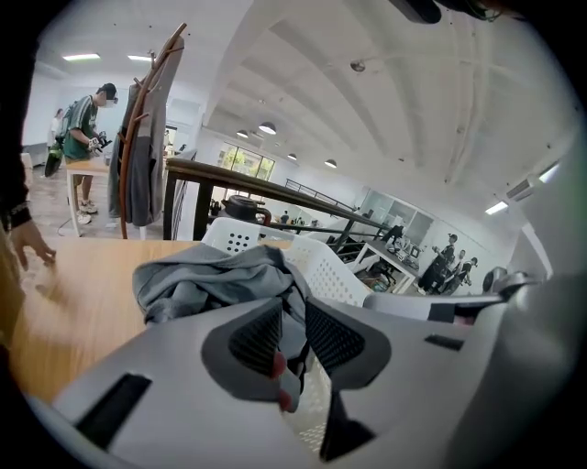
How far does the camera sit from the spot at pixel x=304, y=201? 86.3 cm.
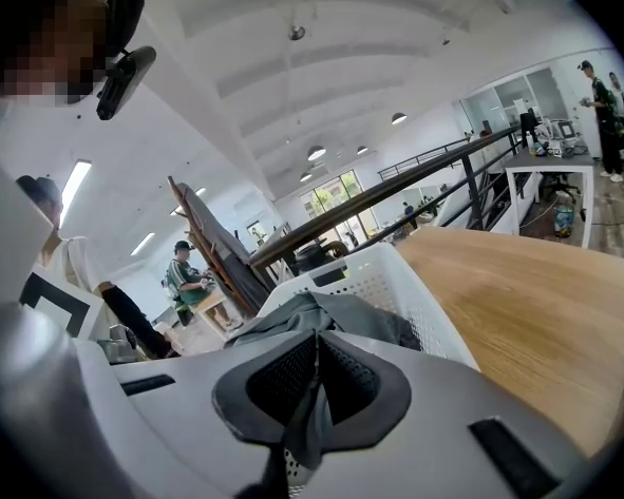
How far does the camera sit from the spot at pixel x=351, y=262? 29.0 cm.
